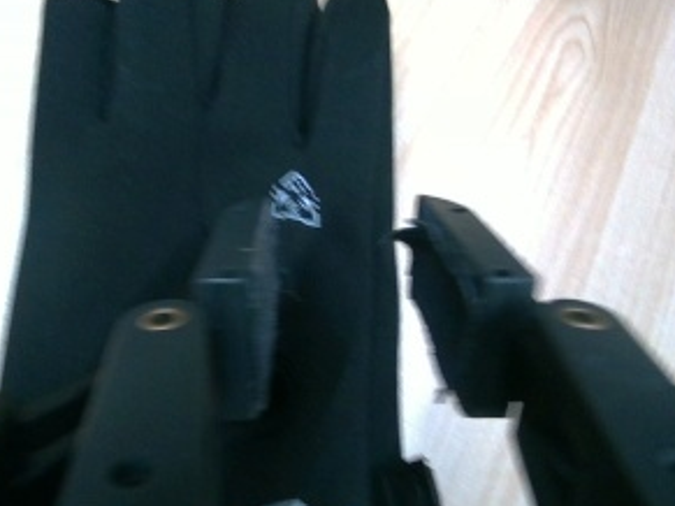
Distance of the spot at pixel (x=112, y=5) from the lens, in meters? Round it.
Approximately 0.16 meters

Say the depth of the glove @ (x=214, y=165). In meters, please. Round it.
Approximately 0.15 meters

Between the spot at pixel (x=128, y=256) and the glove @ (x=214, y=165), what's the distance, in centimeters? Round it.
Approximately 4 centimeters

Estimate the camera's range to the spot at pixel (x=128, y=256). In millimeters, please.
Approximately 134 millimeters

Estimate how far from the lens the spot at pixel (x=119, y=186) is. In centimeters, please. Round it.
Approximately 14 centimeters

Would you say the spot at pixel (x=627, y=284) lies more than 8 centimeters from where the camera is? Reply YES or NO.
YES

